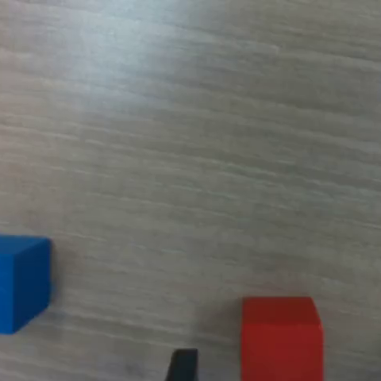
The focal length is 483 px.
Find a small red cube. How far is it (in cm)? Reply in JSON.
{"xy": [281, 337], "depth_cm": 14.7}
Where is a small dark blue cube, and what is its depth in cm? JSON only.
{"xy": [11, 281], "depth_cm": 14.8}
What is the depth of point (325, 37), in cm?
16.3
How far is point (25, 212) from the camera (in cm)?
17.3
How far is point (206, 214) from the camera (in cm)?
17.0
